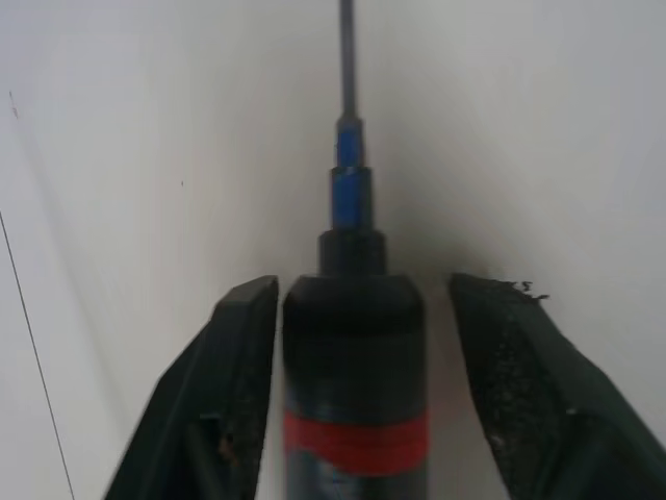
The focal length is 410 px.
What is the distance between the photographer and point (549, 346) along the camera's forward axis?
0.212ft

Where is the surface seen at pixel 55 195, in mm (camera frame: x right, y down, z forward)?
(-115, -24, 165)

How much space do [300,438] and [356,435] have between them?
0.013 metres

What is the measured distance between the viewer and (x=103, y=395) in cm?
15.7

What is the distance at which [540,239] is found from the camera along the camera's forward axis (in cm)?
9.7

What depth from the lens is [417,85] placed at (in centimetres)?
10.3

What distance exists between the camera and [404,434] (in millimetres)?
82

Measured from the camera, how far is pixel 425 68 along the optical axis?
0.339 ft

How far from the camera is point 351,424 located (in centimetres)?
8.0

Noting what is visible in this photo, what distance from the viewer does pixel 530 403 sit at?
6.3cm

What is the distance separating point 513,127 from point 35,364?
20.1cm

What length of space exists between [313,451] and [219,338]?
32 millimetres

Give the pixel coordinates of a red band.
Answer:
(359, 448)

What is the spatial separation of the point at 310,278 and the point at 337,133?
0.123 feet

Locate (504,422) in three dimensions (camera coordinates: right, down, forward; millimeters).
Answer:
(29, 29, 70)

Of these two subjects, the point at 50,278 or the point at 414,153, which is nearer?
the point at 414,153

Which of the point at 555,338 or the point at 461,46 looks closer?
the point at 555,338

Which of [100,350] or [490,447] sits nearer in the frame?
[490,447]
